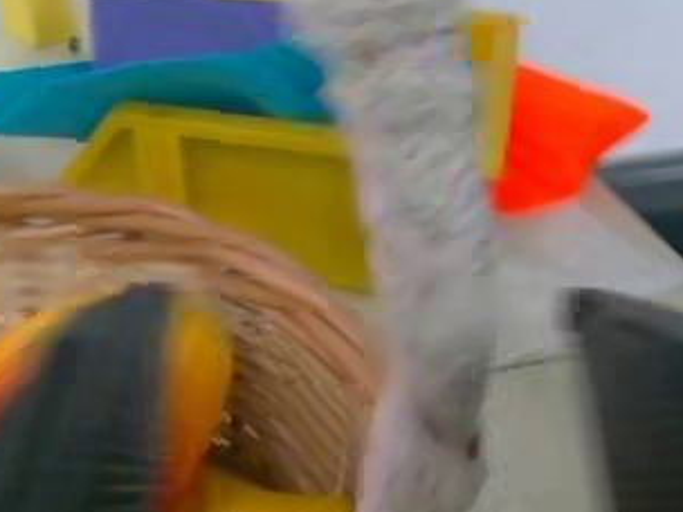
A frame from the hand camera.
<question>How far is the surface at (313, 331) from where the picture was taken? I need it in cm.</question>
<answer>21.1 cm</answer>
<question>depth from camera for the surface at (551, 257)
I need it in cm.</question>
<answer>41.4 cm</answer>
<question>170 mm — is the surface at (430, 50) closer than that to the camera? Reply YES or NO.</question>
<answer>YES</answer>
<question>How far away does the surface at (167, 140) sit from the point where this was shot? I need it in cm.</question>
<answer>32.9 cm</answer>
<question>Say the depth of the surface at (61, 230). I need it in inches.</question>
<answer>9.5 in</answer>
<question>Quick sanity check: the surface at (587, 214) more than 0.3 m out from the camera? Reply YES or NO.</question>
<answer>YES</answer>
